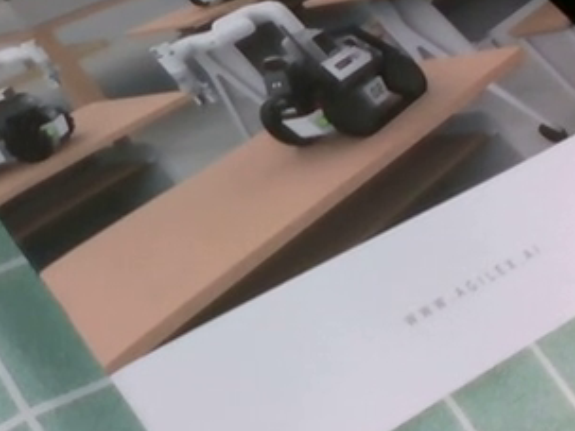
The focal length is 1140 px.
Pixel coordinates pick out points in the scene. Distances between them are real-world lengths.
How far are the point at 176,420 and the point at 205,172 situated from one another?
0.079m

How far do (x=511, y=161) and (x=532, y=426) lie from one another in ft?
0.268

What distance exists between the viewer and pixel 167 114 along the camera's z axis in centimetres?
33.3

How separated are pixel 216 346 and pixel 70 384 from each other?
6.1 cm

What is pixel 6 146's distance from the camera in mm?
311

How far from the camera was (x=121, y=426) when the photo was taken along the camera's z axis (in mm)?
324

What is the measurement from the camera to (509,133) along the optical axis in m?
0.367

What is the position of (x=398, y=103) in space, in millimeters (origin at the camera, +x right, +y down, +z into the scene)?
(34, -35, 363)

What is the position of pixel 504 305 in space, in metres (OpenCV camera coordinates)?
(0.059, 0.025, 0.323)

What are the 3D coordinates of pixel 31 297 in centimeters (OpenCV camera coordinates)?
(-7.8, 2.5, 34.2)

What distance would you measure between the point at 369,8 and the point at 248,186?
9.6cm

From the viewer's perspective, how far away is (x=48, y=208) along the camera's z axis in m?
0.302

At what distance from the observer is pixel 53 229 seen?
0.978 feet

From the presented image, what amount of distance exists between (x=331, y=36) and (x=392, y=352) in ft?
0.389

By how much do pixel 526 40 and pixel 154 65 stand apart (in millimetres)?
130

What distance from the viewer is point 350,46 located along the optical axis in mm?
374

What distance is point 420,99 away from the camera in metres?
0.367

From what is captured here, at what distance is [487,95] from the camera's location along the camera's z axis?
376 mm
